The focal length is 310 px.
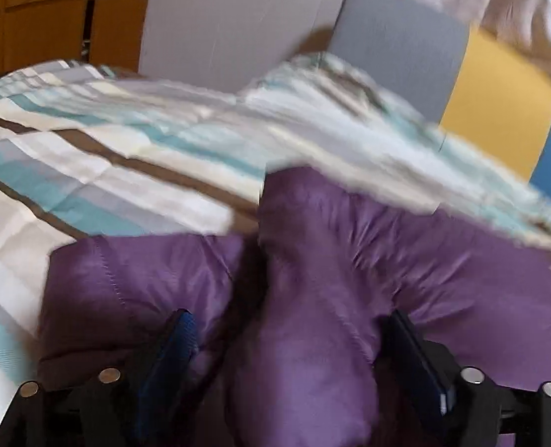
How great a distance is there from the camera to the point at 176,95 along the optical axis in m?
0.361

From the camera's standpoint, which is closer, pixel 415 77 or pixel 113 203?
pixel 113 203

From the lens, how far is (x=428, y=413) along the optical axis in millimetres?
62

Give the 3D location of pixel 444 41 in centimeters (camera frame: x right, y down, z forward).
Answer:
(47.5, -53.4, 67.6)

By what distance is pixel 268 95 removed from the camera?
0.476 metres

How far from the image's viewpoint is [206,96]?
0.374 meters

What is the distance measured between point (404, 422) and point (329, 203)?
3.45 inches

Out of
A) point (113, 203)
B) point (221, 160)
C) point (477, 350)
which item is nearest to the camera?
point (477, 350)

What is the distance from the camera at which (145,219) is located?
19.2cm

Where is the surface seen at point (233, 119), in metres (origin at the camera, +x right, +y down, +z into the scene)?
(-0.047, -0.116, 0.328)

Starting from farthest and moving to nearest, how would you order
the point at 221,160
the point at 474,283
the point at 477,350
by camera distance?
1. the point at 221,160
2. the point at 474,283
3. the point at 477,350

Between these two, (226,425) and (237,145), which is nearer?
(226,425)

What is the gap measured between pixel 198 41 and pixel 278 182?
53.72 inches

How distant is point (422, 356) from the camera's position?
75 mm

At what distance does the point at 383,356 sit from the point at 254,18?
4.332 feet

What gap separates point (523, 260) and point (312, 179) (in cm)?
12.3

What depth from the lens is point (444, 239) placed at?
12.5cm

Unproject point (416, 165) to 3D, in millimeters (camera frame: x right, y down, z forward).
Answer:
(214, -90, 432)

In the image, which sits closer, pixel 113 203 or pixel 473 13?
pixel 113 203

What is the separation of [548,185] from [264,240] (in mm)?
1113

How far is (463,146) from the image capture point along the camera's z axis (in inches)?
28.76

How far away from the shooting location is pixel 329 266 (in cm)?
10.1

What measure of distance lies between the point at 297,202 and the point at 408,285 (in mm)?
55
